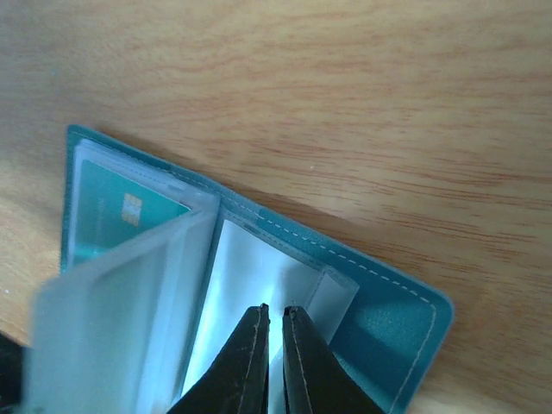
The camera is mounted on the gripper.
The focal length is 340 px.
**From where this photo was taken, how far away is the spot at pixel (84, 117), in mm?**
around 148 millimeters

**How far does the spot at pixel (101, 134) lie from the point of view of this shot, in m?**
around 0.136 meters

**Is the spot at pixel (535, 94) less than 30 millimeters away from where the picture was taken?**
no

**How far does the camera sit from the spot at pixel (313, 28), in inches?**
around 3.7 inches

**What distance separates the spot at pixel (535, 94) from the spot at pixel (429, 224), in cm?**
around 3.6 centimeters

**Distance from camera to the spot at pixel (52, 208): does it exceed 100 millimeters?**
yes

